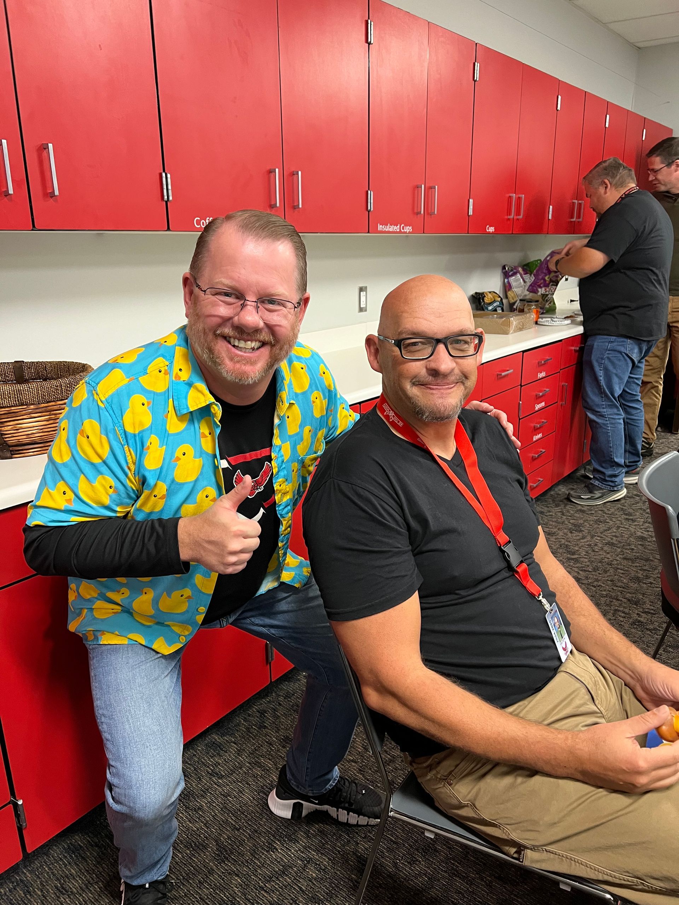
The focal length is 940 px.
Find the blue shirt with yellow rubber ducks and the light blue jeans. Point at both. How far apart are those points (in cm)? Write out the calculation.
Blue shirt with yellow rubber ducks: at (171, 476), depth ≈ 161.2 cm
Light blue jeans: at (158, 722), depth ≈ 162.4 cm
Gap across the image ≈ 42.5 cm
Depth gap = 162.4 - 161.2 = 1.2 cm
Straight-line distance = √(gap across the image² + depth gap²) = √(42.5² + 1.2²) = 42.5 cm
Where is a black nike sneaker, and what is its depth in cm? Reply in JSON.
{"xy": [329, 802], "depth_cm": 194.4}
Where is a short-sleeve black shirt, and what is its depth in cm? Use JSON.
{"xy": [434, 556], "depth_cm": 151.5}
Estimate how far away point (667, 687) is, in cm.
159.9
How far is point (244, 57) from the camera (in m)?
2.23
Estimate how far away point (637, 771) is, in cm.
133.9
